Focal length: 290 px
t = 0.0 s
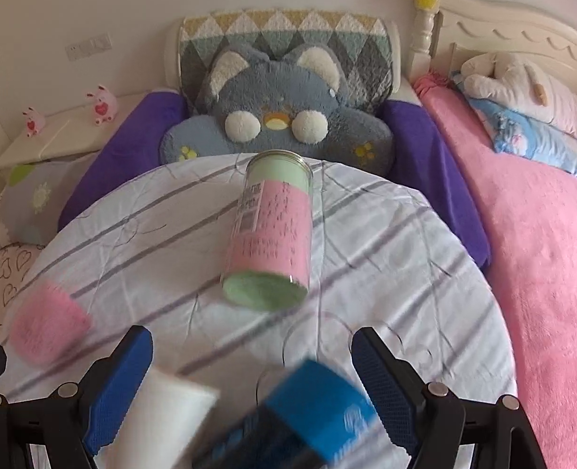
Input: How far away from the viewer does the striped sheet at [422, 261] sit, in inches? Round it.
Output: 10 in
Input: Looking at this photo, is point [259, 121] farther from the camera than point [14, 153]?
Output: no
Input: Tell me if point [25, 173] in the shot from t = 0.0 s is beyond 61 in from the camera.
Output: no
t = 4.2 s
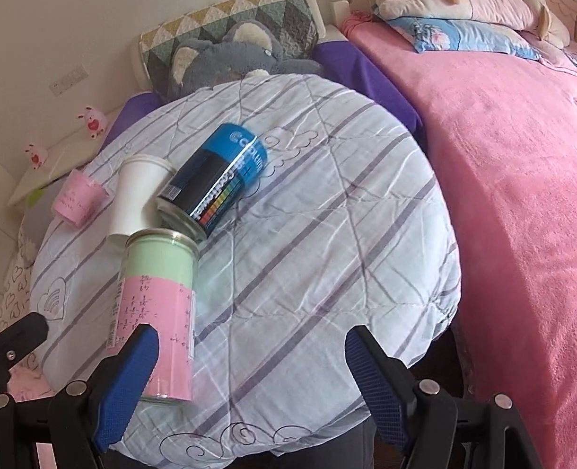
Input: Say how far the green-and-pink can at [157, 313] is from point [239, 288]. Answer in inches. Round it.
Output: 3 in
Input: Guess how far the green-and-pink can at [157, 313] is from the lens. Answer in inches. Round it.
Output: 7 in
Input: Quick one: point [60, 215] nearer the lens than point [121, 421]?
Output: no
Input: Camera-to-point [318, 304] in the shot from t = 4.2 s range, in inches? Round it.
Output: 8 in
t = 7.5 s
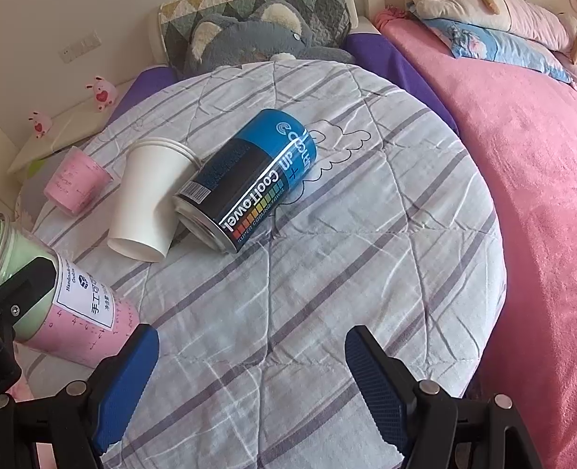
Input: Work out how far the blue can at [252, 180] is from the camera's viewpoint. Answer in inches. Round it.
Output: 8 in
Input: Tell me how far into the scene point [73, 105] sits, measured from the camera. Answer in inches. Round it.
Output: 46 in
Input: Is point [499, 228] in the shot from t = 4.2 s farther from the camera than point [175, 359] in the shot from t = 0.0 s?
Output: yes
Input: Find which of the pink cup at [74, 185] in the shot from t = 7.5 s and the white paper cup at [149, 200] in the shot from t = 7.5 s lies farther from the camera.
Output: the pink cup
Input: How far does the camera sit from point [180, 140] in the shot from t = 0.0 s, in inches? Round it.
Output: 28 in
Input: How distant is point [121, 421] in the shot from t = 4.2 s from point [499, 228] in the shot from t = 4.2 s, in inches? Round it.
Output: 21 in
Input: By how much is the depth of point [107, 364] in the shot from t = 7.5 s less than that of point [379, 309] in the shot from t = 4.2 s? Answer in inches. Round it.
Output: 5 in
